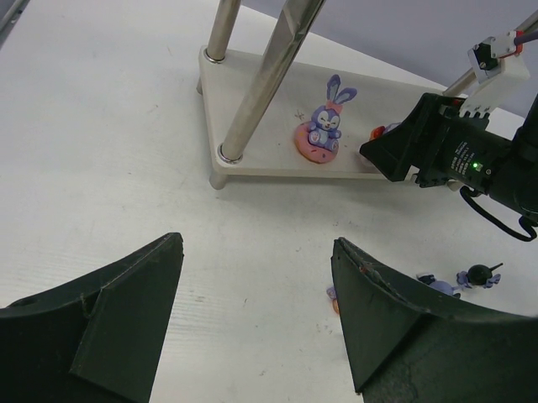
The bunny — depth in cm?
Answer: 41.5 cm
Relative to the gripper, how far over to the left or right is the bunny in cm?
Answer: 7.3 cm right
